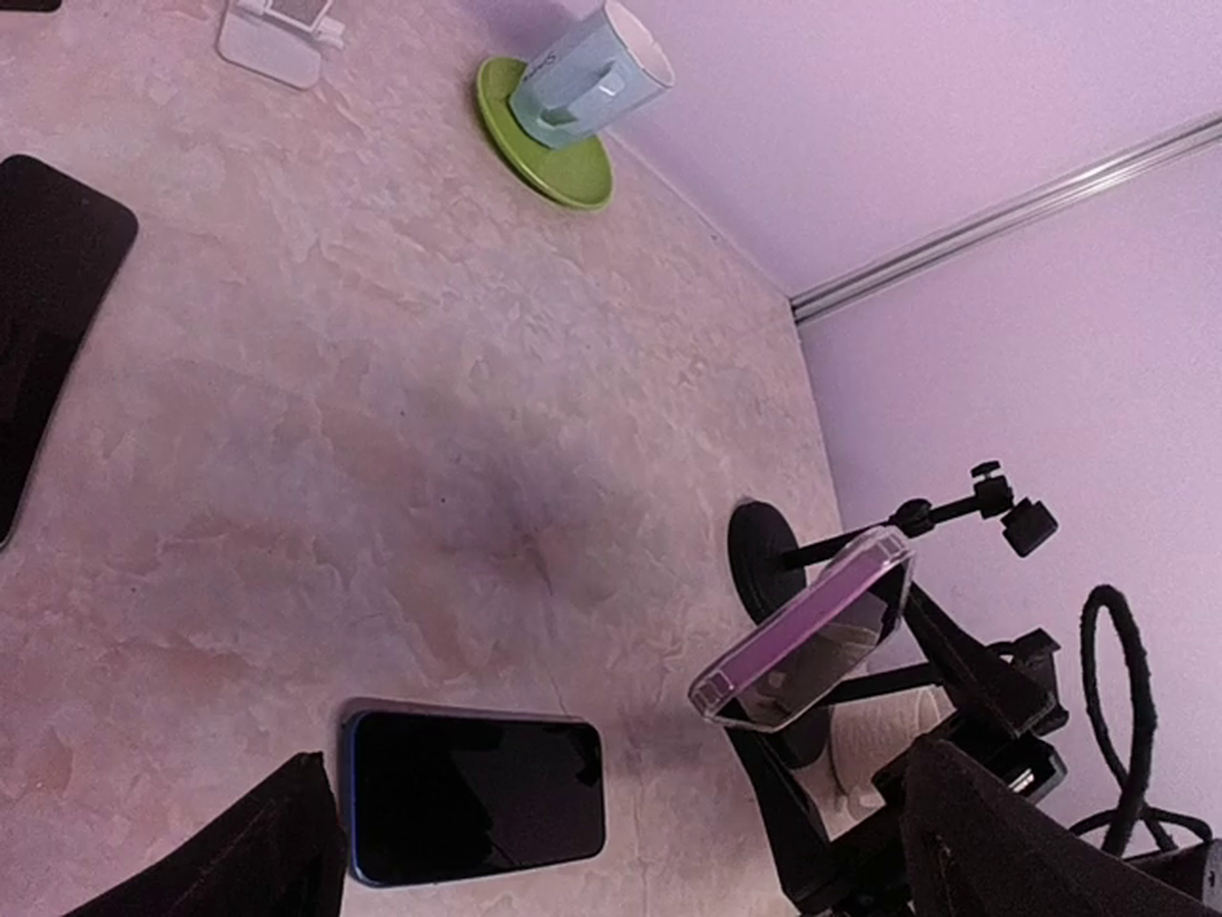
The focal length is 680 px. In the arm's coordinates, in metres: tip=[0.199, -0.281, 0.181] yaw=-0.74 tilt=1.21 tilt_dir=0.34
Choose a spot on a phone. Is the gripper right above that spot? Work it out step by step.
Phone: at (461, 793)
Going straight down, the gripper lands at: (224, 771)
Gap right in the image ≈ 0.100 m
Gap up in the image ≈ 0.003 m
Image right, in the arm's axes = (cos(yaw), sin(yaw)) = (cos(-0.74), sin(-0.74)) = (0.738, -0.674)
Image up, in the arm's axes = (-sin(yaw), cos(yaw)) = (0.674, 0.738)
Move = gap right × image right + gap up × image up = 0.100 × (0.738, -0.674) + 0.003 × (0.674, 0.738) = (0.076, -0.065) m
Target = tip + move = (0.199, -0.281) + (0.076, -0.065) = (0.275, -0.346) m
Length of the move = √(0.076² + (-0.065)²) = 0.100 m
Lined up (within 0.02 m)? 0.100 ≥ 0.02, so no
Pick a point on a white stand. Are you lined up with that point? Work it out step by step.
White stand: at (270, 37)
Going straight down, the gripper lands at: (224, 771)
Gap right in the image ≈ -0.097 m, ignoring height (the point only appears right of the landing spot because of the viewpoint)
Gap up in the image ≈ 0.352 m
Image right, in the arm's axes = (cos(yaw), sin(yaw)) = (cos(-0.74), sin(-0.74)) = (0.738, -0.674)
Image up, in the arm's axes = (-sin(yaw), cos(yaw)) = (0.674, 0.738)
Move = gap right × image right + gap up × image up = -0.097 × (0.738, -0.674) + 0.352 × (0.674, 0.738) = (0.166, 0.325) m
Target = tip + move = (0.199, -0.281) + (0.166, 0.325) = (0.365, 0.044) m
Length of the move = √(0.166² + 0.325²) = 0.365 m
Lined up (within 0.02 m)? 0.365 ≥ 0.02, so no
